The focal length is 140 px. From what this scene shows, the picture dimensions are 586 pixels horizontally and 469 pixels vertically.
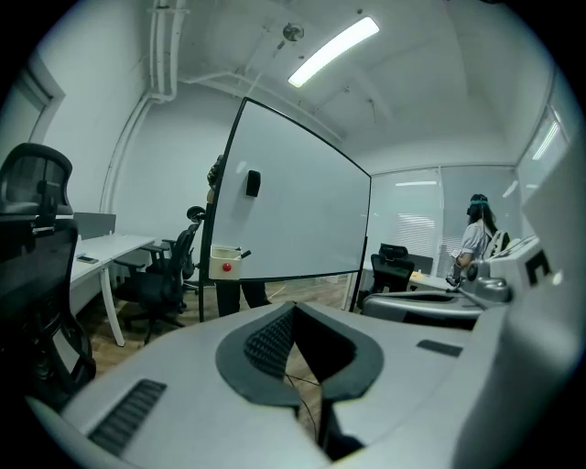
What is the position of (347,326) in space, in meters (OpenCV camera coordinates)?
(0.028, 0.047, 0.061)

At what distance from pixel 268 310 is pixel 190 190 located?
2207 mm

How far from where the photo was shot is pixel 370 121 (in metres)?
2.286

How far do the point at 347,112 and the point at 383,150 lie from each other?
3.615 ft

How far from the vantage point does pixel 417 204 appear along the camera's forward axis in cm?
195.2

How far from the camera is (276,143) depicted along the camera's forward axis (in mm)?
618

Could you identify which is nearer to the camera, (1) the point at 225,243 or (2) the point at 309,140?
(1) the point at 225,243

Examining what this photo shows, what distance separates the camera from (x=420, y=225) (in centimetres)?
191.3

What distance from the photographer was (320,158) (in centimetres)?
78.7

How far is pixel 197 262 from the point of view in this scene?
1.806 metres

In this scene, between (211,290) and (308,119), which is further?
(308,119)

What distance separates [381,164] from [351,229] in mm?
2405

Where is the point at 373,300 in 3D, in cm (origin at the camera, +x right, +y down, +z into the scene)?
(7.2, 5.9, 10.6)

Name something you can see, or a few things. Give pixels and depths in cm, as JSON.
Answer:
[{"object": "box", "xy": [225, 262], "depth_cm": 45.2}]

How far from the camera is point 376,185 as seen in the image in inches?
99.72

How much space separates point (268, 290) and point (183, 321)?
1.386m

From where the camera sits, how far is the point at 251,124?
1.762 ft

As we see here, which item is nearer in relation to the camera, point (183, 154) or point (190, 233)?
point (190, 233)
